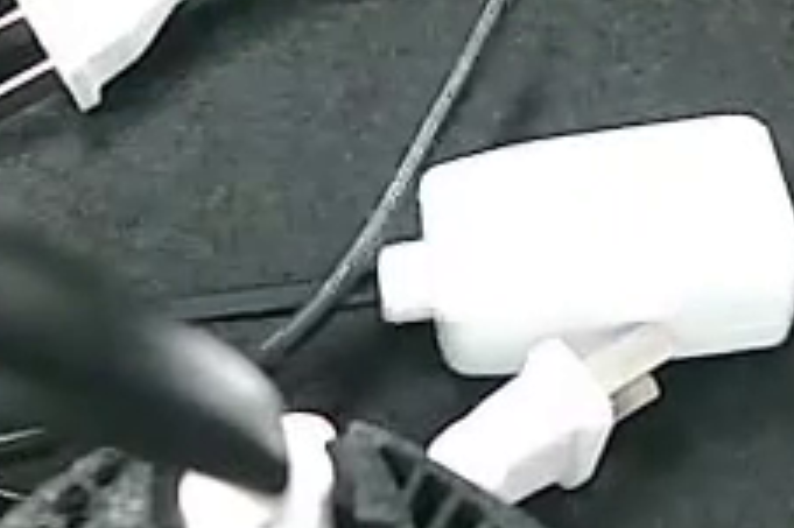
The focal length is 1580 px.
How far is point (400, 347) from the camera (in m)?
0.23
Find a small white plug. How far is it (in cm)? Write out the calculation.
Pixel: (540, 431)
Endpoints: (522, 365), (602, 453)
Span in the image = √((602 - 522)² + (453 - 365)²) = 119 px
Physical span ≈ 1.6 cm
Distance from the camera = focal length · physical span / span in the image = 1580 · 1.6 / 119 = 21.2 cm
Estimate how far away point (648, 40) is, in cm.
25.3
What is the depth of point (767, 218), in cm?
21.2
